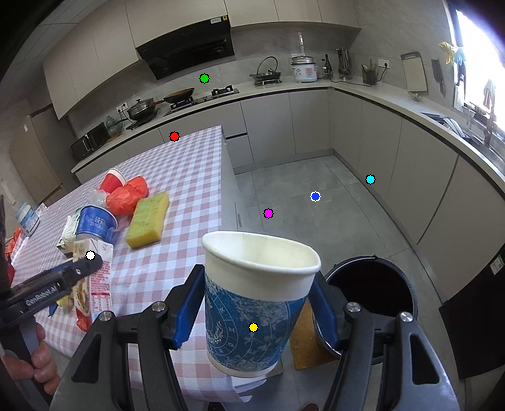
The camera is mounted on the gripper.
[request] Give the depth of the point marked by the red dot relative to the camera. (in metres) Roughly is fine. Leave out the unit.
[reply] 1.5
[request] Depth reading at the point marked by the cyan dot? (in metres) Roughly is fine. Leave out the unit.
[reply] 1.3
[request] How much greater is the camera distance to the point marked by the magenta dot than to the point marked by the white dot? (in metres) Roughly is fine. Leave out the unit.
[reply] 1.3
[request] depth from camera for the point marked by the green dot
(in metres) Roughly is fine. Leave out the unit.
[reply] 1.6
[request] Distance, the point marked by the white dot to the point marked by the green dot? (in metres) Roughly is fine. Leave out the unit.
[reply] 2.2
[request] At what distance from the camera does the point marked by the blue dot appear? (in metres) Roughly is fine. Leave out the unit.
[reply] 1.5
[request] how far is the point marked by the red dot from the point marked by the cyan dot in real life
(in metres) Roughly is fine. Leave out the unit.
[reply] 1.7
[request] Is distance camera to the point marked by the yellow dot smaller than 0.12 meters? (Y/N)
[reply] Y
